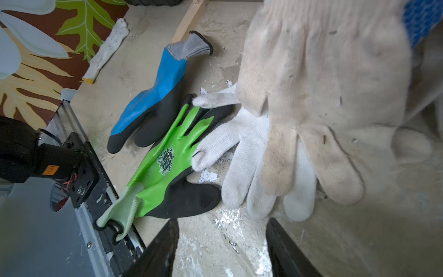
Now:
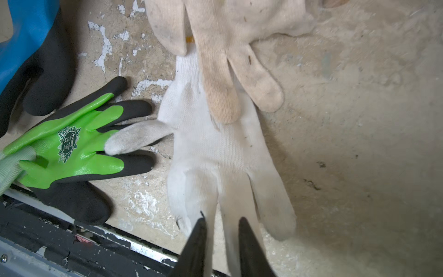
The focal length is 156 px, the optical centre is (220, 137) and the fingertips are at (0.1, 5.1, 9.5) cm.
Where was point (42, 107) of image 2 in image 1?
[145, 141]
